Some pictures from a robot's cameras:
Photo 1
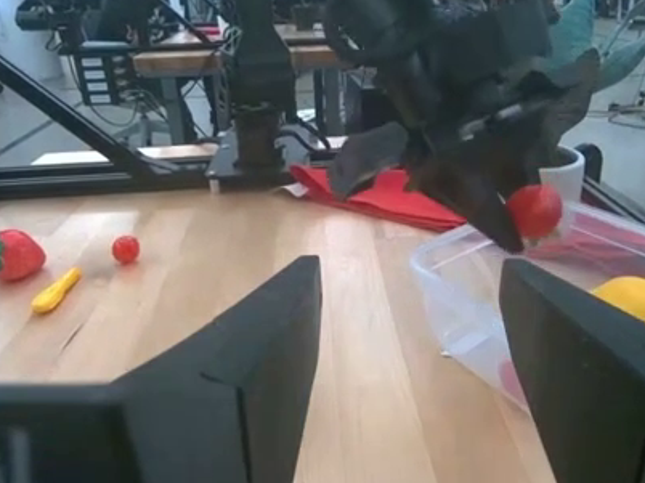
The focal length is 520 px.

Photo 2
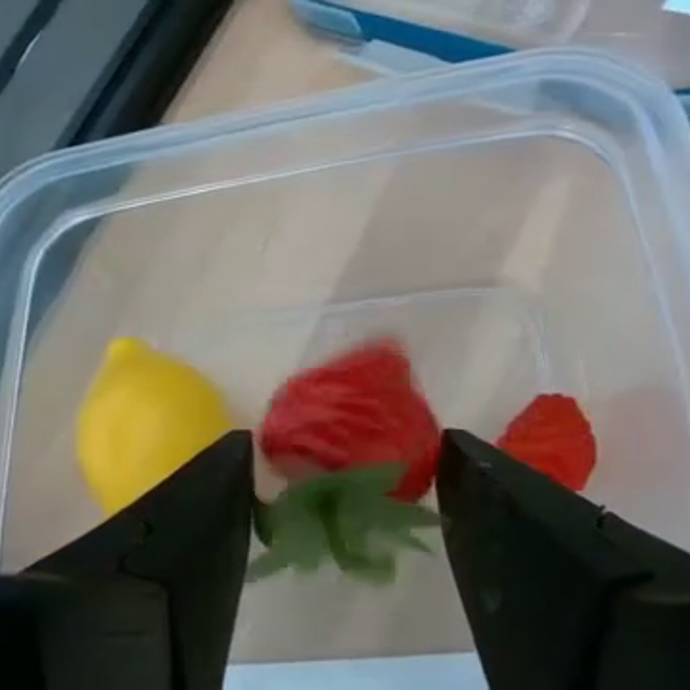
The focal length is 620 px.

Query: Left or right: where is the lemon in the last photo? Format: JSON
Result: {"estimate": "left"}
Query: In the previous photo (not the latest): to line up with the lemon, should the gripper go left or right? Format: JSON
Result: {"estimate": "right"}
